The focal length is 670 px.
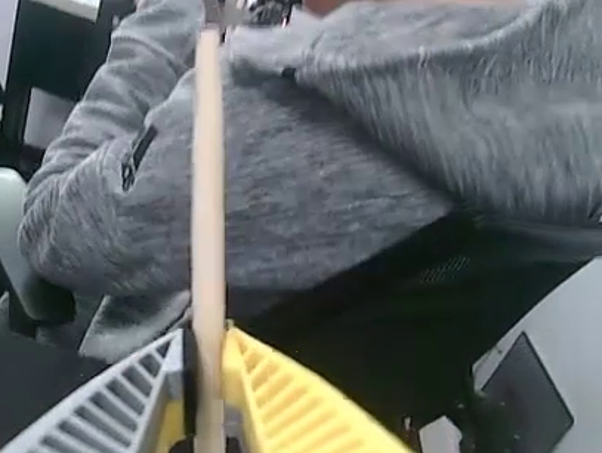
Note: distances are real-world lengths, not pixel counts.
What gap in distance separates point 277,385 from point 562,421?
144.3cm

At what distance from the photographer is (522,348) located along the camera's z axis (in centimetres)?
159.3

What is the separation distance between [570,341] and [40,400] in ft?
4.185

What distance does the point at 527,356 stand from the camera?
1.574 m

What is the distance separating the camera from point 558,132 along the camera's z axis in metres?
0.471

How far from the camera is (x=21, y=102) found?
1.639 m

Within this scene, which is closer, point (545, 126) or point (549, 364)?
point (545, 126)

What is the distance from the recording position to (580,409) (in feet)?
4.534

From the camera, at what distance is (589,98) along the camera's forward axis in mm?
484

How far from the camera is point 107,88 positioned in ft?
2.089

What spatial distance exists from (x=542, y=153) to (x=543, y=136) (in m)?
0.011

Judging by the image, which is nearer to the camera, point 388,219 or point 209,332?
point 209,332

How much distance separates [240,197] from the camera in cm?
49.1

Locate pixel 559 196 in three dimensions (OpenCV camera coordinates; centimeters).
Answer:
(17.4, -2.1, 47.7)

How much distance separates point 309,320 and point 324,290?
28 millimetres

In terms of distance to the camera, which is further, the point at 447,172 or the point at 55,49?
the point at 55,49

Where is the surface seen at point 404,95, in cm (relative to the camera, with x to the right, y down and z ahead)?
(6.6, -8.4, 44.3)

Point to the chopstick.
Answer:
[207,175]
